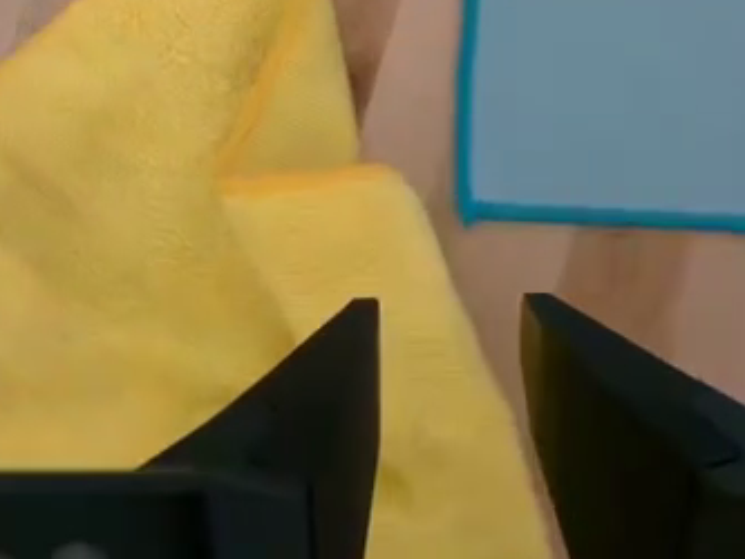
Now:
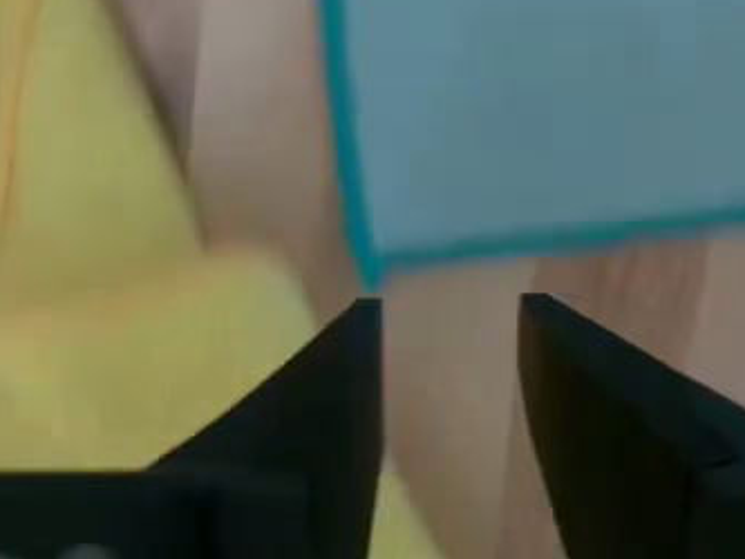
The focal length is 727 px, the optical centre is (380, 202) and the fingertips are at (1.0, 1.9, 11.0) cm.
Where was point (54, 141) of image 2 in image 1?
[294, 87]
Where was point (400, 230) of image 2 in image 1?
[488, 190]
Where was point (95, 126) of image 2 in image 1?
[319, 83]
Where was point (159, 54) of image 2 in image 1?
[358, 56]
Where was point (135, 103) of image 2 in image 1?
[341, 76]
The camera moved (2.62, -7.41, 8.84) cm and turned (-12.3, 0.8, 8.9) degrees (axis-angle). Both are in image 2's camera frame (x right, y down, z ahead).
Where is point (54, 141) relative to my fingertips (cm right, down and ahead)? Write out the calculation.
In image 1: (294, 87)
Lens distortion: small
Corrected for the turn = (294, 87) rotated by (12.3, -0.8, -8.9) degrees = (248, -64)
Shift in y = -64 - 141 = -205 px
Pixels from centre = -64 - 202 = -266 px
Depth = (focal length × move down - pixels from centre × move ahead) / shift = (727 × (-7.41) - (-266) × 8.84) / (-205) = (-5387.07 - (-2351.44)) / (-205) = -3035.63 / (-205) = 14.8 cm
Right of the camera = (x - centre x) × depth / focal length = (54 - 380) × 14.8 / 727 = -6.6 cm
Down from the camera = (y - centre y) × depth / focal length = (141 - 202) × 14.8 / 727 = -1.2 cm
From the fingertips = (right, down, depth) - fingertips = (-6.6, -1.2, 14.8) - (1.0, 1.9, 11.0) = (-7.6, -3.1, 3.8) cm
Between the fingers? no
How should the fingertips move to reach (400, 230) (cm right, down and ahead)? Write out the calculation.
In image 1: (488, 190)
Lens distortion: small
Corrected for the turn = (488, 190) rotated by (12.3, -0.8, -8.9) degrees = (465, 15)
Shift in y = 15 - 230 = -215 px
Pixels from centre = 15 - 202 = -187 px
Depth = (focal length × move down - pixels from centre × move ahead) / shift = (727 × (-7.41) - (-187) × 8.84) / (-215) = (-5387.07 - (-1653.08)) / (-215) = -3733.99 / (-215) = 17.4 cm
Right of the camera = (x - centre x) × depth / focal length = (400 - 380) × 17.4 / 727 = 0.5 cm
Down from the camera = (y - centre y) × depth / focal length = (230 - 202) × 17.4 / 727 = 0.7 cm
From the fingertips = (right, down, depth) - fingertips = (0.5, 0.7, 17.4) - (1.0, 1.9, 11.0) = (-0.5, -1.2, 6.4) cm
Between the fingers? no
